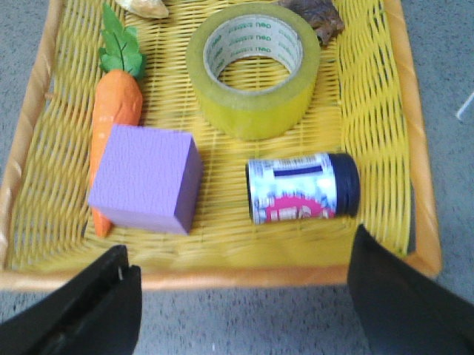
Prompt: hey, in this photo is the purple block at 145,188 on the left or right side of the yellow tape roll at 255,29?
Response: left

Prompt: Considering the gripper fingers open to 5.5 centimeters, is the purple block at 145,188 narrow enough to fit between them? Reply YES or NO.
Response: NO

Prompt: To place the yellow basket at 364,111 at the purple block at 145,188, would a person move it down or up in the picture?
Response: down

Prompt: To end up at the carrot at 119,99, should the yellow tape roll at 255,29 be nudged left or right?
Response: left

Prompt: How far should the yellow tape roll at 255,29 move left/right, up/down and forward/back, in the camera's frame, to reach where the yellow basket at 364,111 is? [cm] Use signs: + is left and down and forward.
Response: -8.8, 7.9, -2.9

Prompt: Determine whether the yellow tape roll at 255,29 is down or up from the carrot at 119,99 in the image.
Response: up

